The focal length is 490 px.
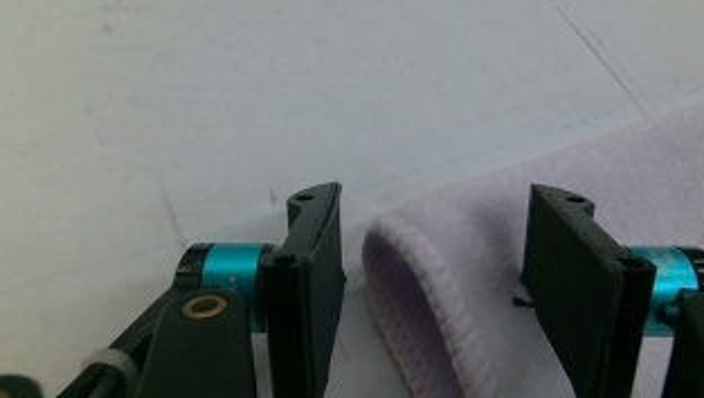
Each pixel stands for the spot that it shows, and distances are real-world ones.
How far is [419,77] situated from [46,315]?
110 millimetres

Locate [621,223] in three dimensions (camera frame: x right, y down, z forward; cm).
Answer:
(6.6, 0.6, 11.4)

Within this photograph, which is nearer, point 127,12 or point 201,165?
point 201,165

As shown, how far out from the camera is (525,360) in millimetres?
87

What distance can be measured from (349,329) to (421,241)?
2.4cm

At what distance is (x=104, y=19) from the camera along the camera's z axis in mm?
143

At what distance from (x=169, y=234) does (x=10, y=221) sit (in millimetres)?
32

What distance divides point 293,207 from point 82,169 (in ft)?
0.192

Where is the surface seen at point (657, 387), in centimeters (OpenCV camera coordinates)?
(5.7, 3.6, 8.7)

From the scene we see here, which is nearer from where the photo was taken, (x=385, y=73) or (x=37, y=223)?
(x=37, y=223)

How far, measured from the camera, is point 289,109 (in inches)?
5.26

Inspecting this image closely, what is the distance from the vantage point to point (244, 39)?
146 millimetres

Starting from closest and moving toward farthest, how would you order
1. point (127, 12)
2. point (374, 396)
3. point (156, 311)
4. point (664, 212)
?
point (156, 311), point (374, 396), point (664, 212), point (127, 12)

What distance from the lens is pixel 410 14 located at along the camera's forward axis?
0.530ft

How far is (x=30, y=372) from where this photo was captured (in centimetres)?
9.3

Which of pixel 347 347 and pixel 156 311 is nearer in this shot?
pixel 156 311

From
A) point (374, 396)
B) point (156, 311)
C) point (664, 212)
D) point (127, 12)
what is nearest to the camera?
point (156, 311)

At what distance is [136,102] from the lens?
129 millimetres

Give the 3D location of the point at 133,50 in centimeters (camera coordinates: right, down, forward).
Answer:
(-5.9, -4.1, 13.8)

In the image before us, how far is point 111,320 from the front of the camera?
99 mm

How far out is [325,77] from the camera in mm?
141

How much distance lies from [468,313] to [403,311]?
0.012m

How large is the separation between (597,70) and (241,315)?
14.7 centimetres
